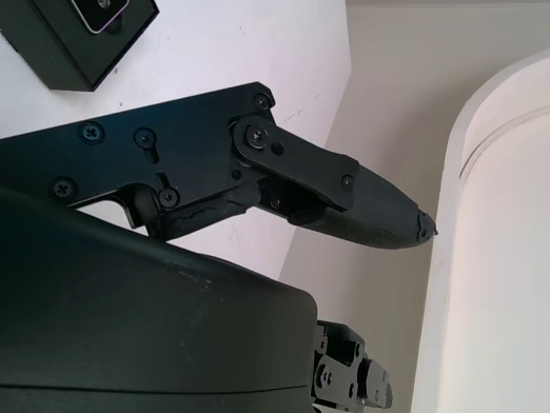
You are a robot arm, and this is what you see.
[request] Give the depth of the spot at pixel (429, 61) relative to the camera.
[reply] 1.233 metres
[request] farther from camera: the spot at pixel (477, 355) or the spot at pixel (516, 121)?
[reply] The spot at pixel (516, 121)
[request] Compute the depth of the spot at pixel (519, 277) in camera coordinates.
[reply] 0.866 metres
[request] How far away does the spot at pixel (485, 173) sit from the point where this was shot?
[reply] 1.030 metres
